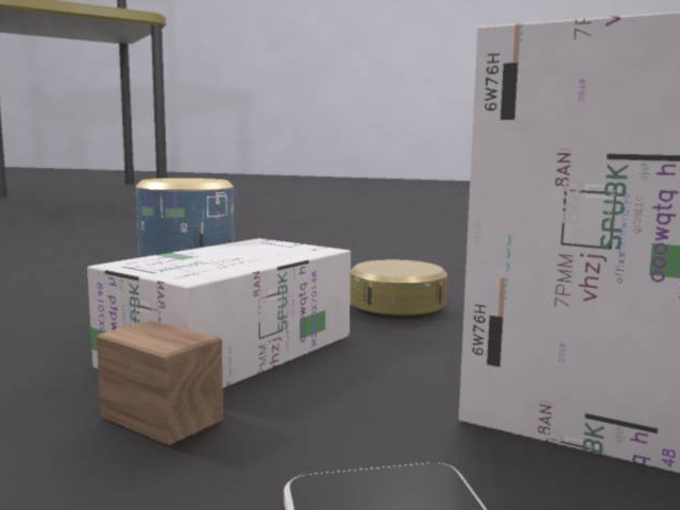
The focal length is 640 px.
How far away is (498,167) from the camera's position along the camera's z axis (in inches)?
11.79

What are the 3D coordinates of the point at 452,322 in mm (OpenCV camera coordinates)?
(91, 55, 513)

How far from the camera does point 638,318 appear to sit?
0.907 ft

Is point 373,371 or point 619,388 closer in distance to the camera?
point 619,388

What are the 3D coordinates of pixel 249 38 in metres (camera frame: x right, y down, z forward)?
(-0.385, -0.916, 2.706)

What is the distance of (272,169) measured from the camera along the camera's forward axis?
9.108ft

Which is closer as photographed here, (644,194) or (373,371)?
(644,194)

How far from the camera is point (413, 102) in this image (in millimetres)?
2576

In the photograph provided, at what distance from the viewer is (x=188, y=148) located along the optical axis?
2859 mm

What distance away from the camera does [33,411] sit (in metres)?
0.34

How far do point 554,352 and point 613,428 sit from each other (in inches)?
1.69

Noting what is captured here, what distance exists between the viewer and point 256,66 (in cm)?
271.8

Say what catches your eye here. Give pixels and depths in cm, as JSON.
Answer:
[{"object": "box", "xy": [232, 299], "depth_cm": 36.9}, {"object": "can", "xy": [397, 288], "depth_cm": 51.4}, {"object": "block", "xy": [160, 379], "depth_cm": 29.6}]

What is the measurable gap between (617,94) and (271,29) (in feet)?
8.51

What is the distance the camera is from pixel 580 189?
11.08 inches

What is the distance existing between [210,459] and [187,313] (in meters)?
0.09

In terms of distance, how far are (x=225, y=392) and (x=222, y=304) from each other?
51mm

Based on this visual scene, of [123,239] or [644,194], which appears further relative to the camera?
[123,239]
